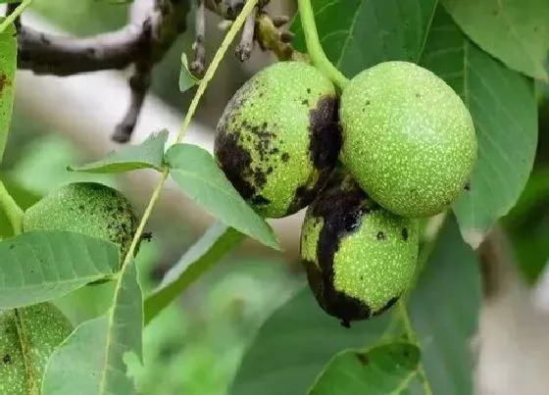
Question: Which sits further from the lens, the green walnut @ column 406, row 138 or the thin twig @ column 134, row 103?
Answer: the thin twig

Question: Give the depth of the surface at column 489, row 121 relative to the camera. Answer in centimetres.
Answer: 51.3 centimeters

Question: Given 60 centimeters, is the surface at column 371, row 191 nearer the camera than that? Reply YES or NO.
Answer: YES

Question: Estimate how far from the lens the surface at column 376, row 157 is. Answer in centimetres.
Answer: 41.1 centimeters

